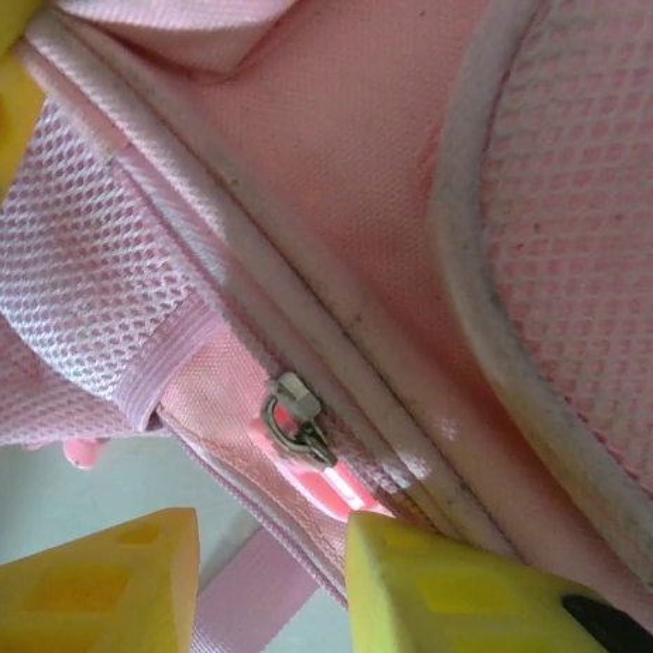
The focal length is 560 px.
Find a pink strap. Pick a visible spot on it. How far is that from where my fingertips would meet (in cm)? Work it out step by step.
Where the fingertips would meet: at (274, 536), depth ≈ 9.4 cm
Pink strap: at (261, 588), depth ≈ 18.0 cm
Forward = object depth − fingertip depth = 18.0 − 9.4 = 8.6 cm
Right of the fingertips ≈ -0.3 cm
Down from the fingertips ≈ 4.8 cm
Total distance = √(forward² + right² + down²) = √(8.6² + (-0.3)² + 4.8²) = 9.9 cm
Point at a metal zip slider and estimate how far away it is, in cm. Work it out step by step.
Position in the image: (289, 394)
Edges: (274, 381), (324, 468)
Span in the image = √((324 − 274)² + (468 − 381)²) = 100 px
True span ≈ 1.7 cm
Distance = focal length × true span / span in the image = 560 × 1.7 / 100 = 9.5 cm
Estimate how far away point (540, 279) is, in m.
0.076
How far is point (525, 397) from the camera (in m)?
0.078
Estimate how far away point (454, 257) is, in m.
0.080
